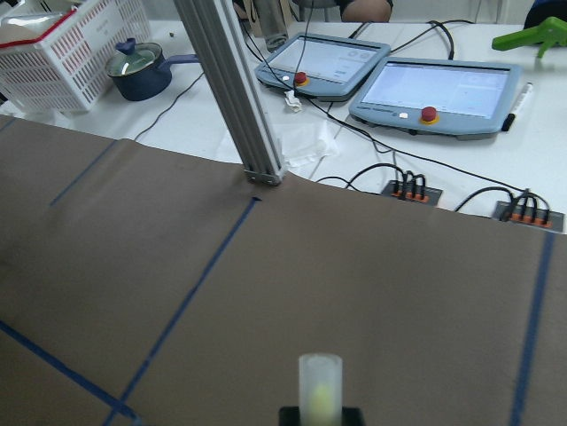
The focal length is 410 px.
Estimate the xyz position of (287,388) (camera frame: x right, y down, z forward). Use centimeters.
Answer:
(0.3, 19.6, 45.6)

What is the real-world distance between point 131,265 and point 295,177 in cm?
29.1

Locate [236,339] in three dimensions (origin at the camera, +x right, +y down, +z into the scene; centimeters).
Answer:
(-6.0, 15.9, 50.9)

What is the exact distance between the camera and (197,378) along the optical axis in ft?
1.602

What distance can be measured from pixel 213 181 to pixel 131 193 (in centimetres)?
16.2

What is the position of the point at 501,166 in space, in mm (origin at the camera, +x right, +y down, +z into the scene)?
(376, -78, 709)

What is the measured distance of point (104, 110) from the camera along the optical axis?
118.6cm

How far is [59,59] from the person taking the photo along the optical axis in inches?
42.05

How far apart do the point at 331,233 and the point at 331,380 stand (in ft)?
1.428

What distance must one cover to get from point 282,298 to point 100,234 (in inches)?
14.13

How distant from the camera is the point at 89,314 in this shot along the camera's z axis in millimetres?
590

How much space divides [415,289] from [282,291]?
16.7cm

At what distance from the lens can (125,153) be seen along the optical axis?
33.05 inches

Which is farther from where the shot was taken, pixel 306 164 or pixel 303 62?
pixel 303 62

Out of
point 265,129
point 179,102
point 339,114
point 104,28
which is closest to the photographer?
point 265,129

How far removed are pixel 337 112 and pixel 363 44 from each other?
22.3 cm

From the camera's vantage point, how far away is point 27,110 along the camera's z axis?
123.1 centimetres

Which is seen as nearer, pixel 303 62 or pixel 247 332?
pixel 247 332

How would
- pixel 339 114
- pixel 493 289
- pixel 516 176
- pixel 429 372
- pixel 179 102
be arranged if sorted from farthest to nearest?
pixel 179 102 > pixel 339 114 > pixel 516 176 > pixel 493 289 > pixel 429 372

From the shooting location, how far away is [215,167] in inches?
29.06

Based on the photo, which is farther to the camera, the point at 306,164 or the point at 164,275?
the point at 306,164

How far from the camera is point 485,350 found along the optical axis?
0.432 meters

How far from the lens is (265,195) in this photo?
660 mm
